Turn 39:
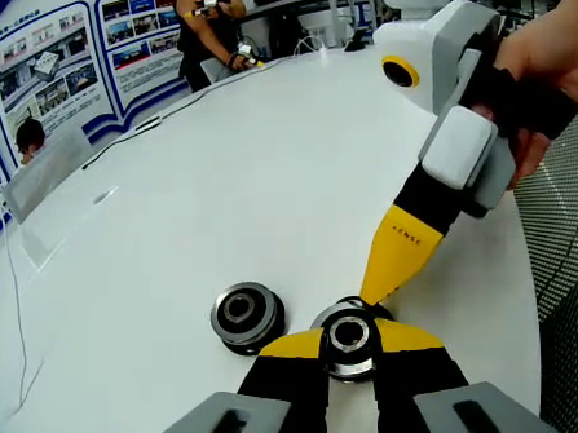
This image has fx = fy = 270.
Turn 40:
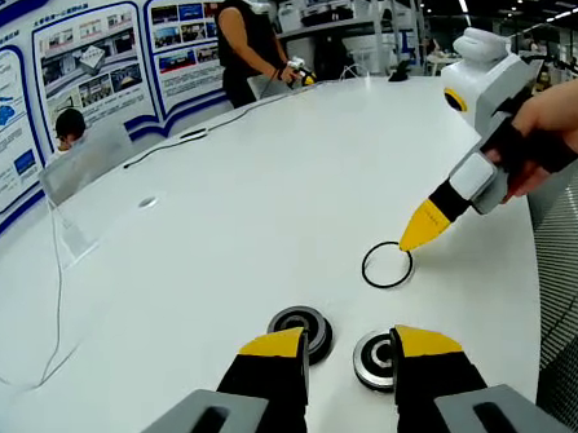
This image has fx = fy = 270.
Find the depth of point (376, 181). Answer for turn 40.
359 millimeters
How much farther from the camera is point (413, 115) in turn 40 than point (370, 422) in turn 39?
505 millimeters
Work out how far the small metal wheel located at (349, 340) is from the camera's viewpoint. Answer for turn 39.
117 millimeters
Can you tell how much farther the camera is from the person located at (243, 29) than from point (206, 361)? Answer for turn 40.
1032 millimeters
